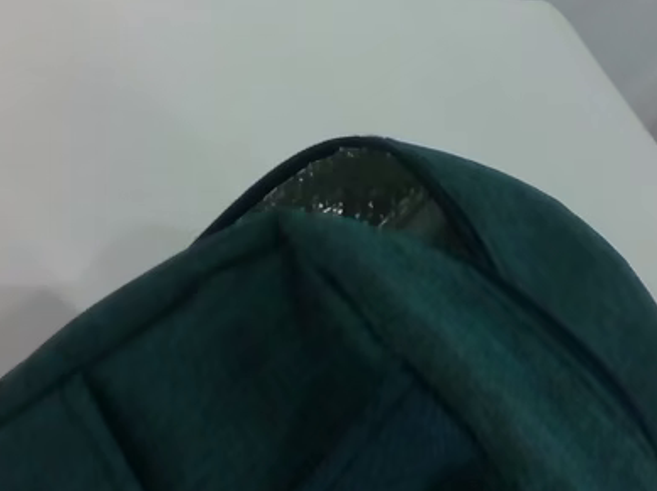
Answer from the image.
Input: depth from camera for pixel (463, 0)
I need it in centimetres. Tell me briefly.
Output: Pixel (463, 0) appears at a camera distance of 71.9 centimetres.
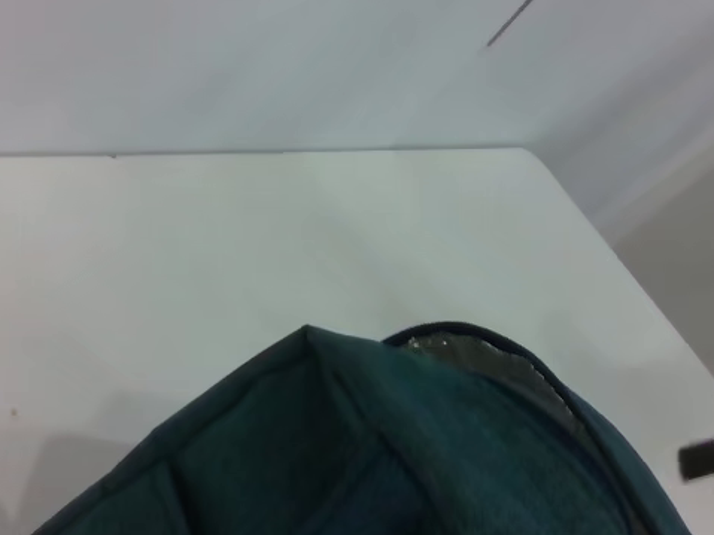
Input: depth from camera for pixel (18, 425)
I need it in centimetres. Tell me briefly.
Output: Pixel (18, 425) appears at a camera distance of 34.5 centimetres.
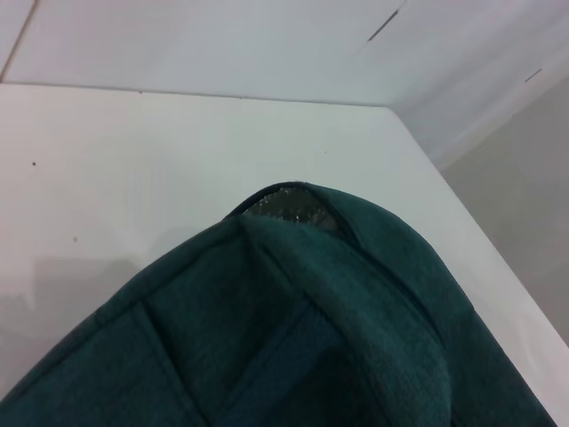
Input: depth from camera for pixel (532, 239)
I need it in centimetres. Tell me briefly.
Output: Pixel (532, 239) appears at a camera distance of 142.1 centimetres.
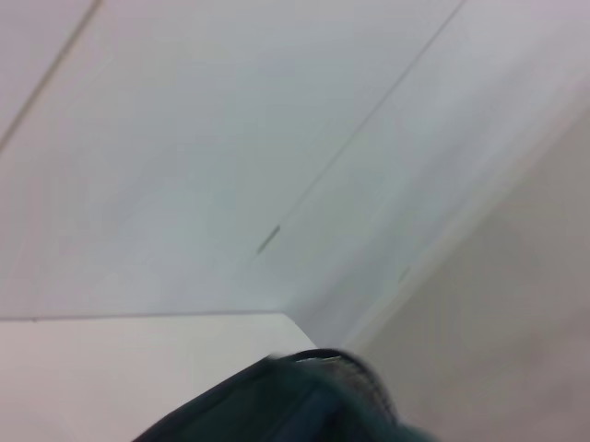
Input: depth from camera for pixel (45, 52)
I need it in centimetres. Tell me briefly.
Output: Pixel (45, 52) appears at a camera distance of 31.1 centimetres.
